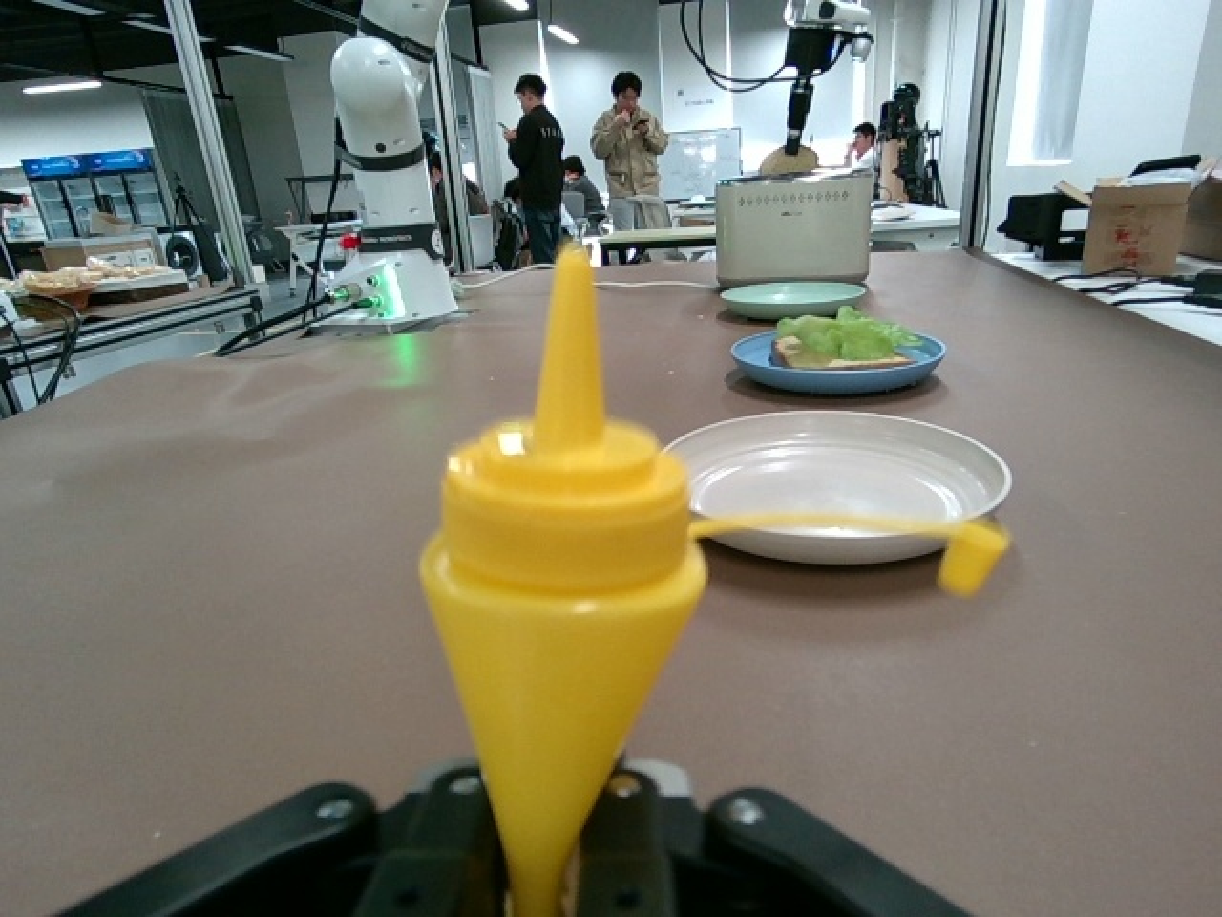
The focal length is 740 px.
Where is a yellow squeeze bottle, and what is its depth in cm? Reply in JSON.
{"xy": [562, 568], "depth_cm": 9.9}
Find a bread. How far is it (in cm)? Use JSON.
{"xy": [791, 354], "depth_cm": 68.4}
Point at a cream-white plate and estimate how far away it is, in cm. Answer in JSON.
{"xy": [850, 463], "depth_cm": 47.7}
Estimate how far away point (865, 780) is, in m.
0.239
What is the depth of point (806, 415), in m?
0.516
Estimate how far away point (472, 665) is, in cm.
10.4
